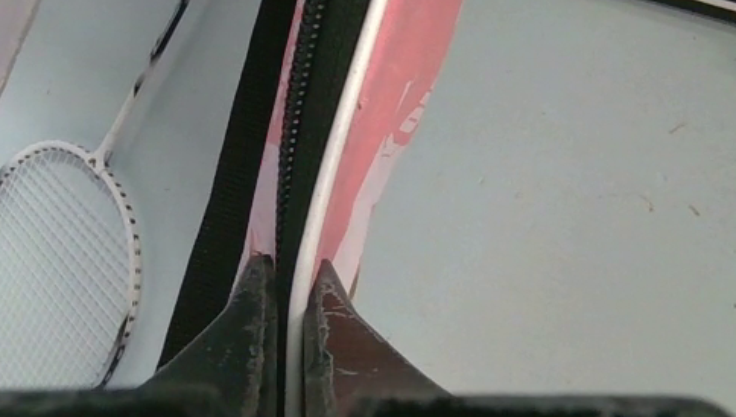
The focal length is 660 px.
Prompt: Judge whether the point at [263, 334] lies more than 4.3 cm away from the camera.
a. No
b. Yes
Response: b.

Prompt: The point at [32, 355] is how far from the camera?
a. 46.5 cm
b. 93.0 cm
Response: a.

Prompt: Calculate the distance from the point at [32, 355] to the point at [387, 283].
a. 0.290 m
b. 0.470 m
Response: a.

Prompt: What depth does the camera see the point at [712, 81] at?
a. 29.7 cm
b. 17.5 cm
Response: a.

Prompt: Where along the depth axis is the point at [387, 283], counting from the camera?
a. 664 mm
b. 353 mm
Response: b.

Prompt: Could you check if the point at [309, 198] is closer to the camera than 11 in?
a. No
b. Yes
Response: b.

